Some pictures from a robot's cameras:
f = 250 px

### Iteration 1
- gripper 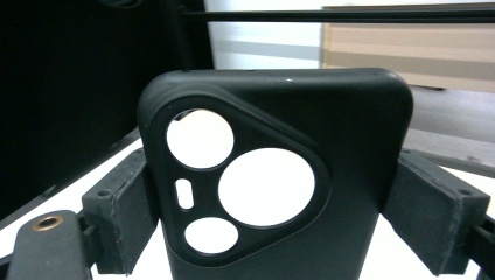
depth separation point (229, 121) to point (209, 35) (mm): 1302

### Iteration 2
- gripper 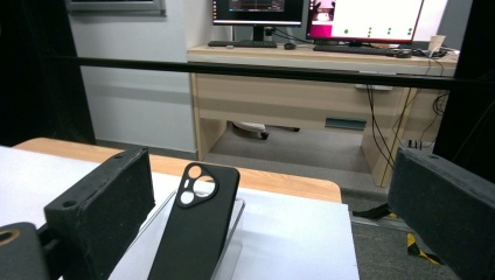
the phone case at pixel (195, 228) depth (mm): 302
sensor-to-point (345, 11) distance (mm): 1497
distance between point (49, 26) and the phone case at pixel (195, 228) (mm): 1567
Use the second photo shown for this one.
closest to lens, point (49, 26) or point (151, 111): point (49, 26)
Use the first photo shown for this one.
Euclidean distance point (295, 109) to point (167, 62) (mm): 1533
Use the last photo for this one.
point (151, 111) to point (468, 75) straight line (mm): 1619
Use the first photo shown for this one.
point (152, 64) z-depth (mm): 1387
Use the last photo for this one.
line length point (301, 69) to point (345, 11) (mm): 696
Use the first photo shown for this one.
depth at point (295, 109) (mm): 77
